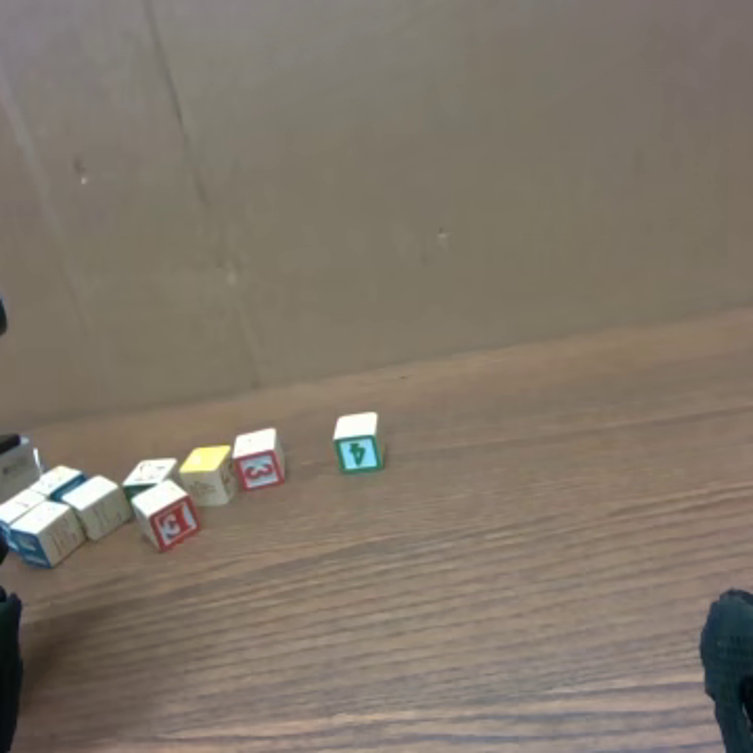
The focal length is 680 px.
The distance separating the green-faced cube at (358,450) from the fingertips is 38 centimeters.
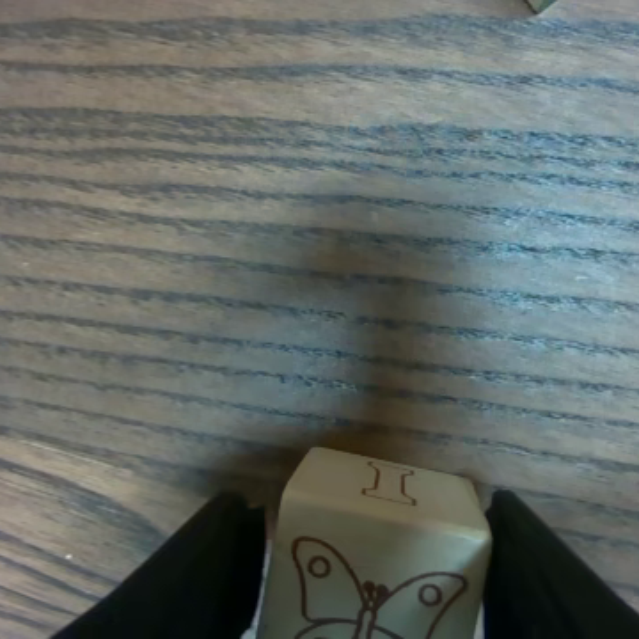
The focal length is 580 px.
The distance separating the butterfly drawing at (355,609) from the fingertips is 2 centimeters.
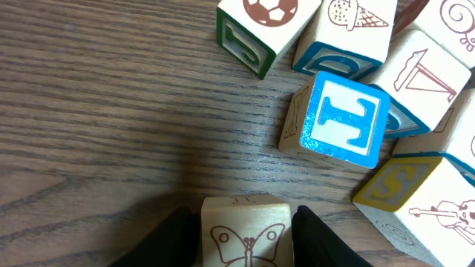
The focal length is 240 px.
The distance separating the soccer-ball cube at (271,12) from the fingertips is 8 centimeters.
